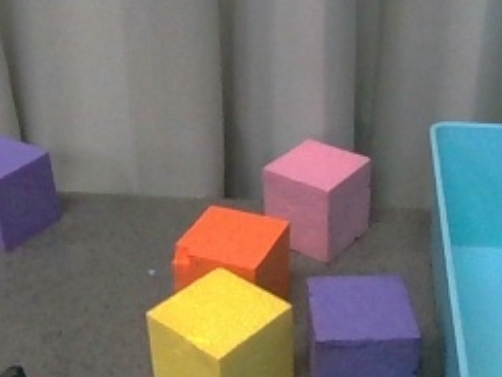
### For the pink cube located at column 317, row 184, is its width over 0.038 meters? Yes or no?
yes

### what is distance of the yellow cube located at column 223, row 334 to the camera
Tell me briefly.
0.445 meters from the camera.

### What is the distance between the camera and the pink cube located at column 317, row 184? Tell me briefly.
0.597 meters or so.

